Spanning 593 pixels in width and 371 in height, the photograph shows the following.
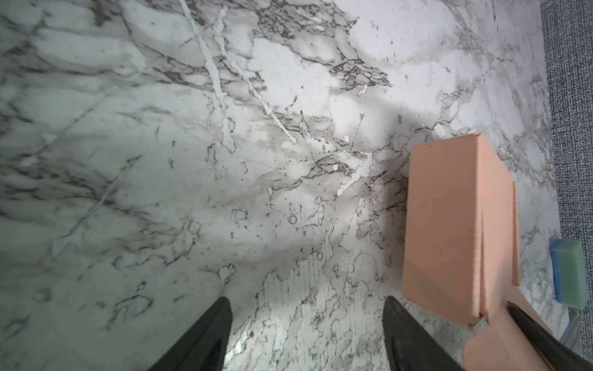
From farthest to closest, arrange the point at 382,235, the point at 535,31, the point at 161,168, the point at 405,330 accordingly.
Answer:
the point at 535,31
the point at 382,235
the point at 161,168
the point at 405,330

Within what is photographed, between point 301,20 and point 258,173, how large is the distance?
0.342 feet

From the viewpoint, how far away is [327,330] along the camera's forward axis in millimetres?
135

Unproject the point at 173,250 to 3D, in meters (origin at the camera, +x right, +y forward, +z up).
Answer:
(-0.059, 0.095, -0.027)

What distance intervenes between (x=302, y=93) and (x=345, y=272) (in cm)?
11.8

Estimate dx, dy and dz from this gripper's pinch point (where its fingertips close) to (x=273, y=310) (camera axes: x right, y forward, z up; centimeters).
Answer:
(-1.7, 2.2, -1.4)

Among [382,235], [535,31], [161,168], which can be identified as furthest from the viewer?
[535,31]

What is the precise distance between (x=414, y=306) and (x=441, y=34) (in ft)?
0.88

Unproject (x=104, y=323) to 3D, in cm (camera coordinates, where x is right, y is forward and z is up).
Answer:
(-7.9, 8.2, -5.0)

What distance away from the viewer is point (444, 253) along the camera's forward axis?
0.415ft

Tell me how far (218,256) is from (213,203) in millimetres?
25

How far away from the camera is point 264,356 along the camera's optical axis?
4.47 inches

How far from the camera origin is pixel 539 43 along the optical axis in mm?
445

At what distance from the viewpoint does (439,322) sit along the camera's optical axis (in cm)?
19.9

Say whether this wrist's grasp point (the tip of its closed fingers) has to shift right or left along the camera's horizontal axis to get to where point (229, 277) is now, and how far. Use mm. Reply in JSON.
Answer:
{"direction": "left", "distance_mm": 38}

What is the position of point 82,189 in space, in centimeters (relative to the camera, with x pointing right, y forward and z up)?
(-8.7, 8.1, 0.0)

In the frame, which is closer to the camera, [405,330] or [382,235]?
[405,330]

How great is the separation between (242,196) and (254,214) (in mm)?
12

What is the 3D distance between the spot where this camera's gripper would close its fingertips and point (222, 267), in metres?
0.04

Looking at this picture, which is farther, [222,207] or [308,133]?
[308,133]

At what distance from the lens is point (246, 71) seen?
11.8 centimetres

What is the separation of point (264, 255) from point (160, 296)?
1.95 inches

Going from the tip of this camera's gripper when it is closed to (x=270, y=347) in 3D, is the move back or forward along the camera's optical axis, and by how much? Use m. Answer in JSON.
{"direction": "forward", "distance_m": 0.020}

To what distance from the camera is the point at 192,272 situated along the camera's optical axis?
9.8cm

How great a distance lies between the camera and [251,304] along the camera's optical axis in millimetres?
112

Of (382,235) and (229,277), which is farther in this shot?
(382,235)

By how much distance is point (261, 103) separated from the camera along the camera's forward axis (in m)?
0.12
